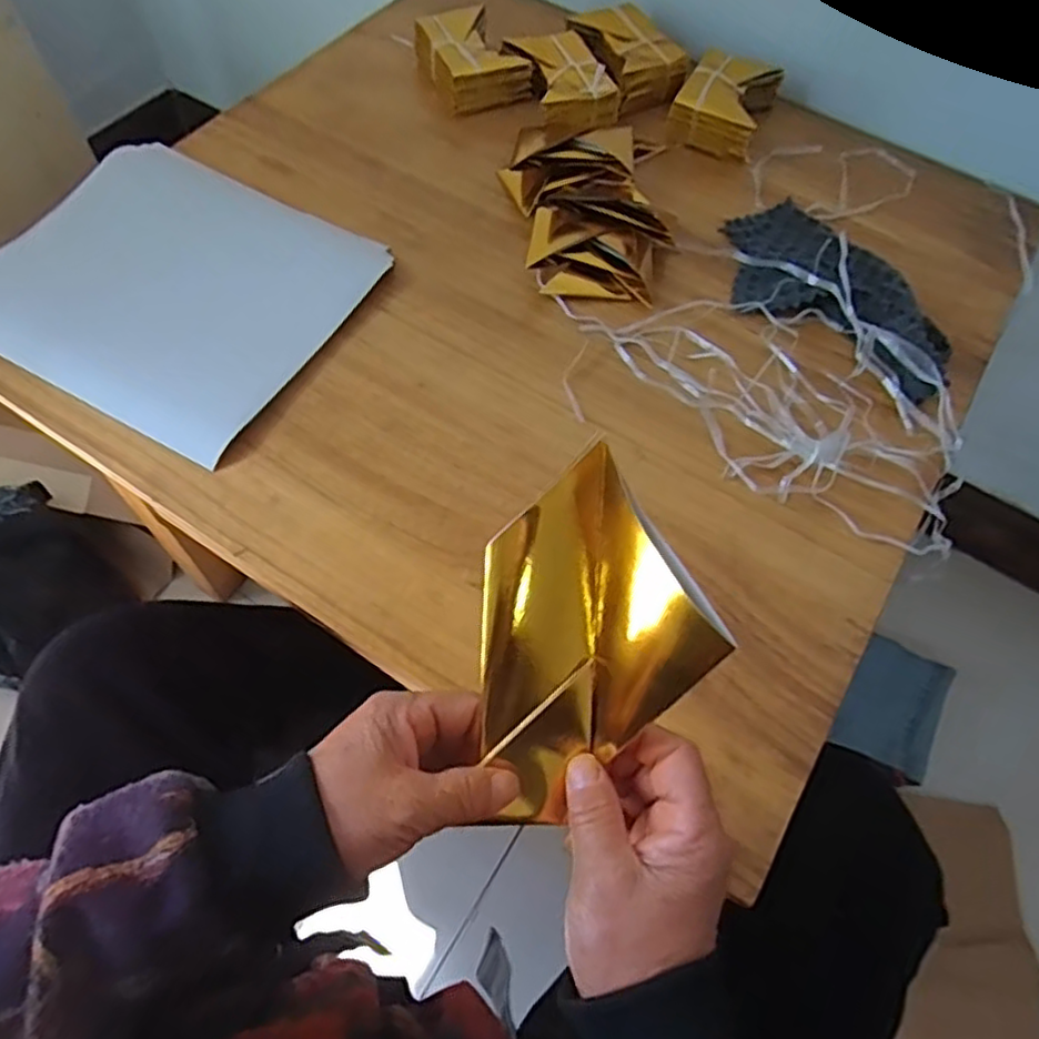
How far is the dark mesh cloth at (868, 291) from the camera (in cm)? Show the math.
Opposite edges: (721, 228), (946, 371)
Physical size ≈ 20.8 cm
Size in the image = sqrt((946 - 721)^2 + (371 - 228)^2) = 267 px
Focal length ≈ 730 px
Depth = focal length * physical size / size in the image = 730 * 20.8 / 267 = 56.9 cm
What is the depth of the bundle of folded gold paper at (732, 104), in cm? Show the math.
Opposite edges: (742, 57), (705, 153)
Physical size ≈ 9.6 cm
Size in the image = sqrt((742 - 705)^2 + (153 - 57)^2) = 103 px
Depth = focal length * physical size / size in the image = 730 * 9.6 / 103 = 68.0 cm
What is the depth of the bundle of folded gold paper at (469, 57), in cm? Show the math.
Opposite edges: (433, 86), (531, 62)
Physical size ≈ 9.3 cm
Size in the image = sqrt((531 - 433)^2 + (86 - 62)^2) = 101 px
Depth = focal length * physical size / size in the image = 730 * 9.3 / 101 = 67.2 cm
